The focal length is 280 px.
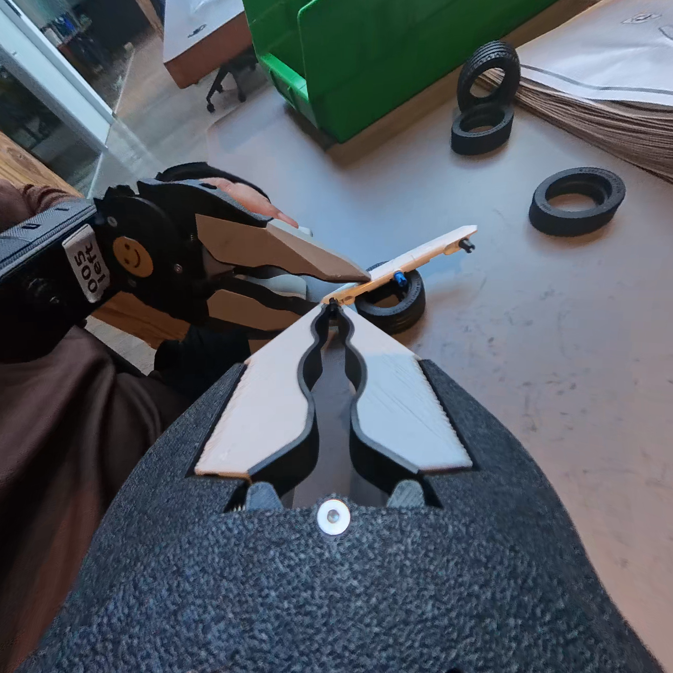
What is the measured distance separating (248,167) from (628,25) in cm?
34.9

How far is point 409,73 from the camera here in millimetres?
270

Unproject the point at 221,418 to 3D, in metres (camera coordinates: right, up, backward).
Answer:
(-0.031, -0.022, -0.075)

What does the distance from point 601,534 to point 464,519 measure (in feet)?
0.358

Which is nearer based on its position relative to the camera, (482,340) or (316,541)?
(316,541)

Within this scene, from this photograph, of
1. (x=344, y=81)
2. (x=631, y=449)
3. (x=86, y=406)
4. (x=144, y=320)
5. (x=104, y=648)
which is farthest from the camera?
(x=144, y=320)

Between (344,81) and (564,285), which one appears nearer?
(564,285)

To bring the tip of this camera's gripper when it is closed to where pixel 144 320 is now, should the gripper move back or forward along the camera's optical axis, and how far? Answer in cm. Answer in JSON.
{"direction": "forward", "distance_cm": 62.9}

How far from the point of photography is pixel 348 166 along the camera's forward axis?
27.7cm

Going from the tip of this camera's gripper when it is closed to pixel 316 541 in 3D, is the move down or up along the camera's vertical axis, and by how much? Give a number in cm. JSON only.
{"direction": "down", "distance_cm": 4.9}

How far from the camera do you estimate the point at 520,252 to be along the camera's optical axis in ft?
0.575

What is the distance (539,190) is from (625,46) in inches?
4.77

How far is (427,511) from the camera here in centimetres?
5.3

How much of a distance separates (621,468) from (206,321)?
233 millimetres

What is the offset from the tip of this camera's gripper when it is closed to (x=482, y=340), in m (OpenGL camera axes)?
(0.083, -0.016, -0.007)

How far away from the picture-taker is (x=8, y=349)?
0.116 metres

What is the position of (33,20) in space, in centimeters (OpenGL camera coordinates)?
(-387.9, 404.0, -361.0)

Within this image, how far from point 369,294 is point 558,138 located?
183mm

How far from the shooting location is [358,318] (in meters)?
0.122

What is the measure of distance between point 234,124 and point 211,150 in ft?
0.185

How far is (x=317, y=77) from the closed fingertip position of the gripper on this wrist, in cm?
22.5

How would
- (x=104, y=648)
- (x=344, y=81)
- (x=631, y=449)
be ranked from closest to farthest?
(x=104, y=648), (x=631, y=449), (x=344, y=81)

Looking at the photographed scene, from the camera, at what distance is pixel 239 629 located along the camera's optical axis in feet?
0.129

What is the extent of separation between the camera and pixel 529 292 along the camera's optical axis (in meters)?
0.162

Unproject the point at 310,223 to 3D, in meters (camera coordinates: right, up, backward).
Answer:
(-0.024, 0.104, -0.260)

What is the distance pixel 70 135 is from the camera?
11.607 feet

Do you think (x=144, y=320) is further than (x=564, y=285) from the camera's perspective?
Yes
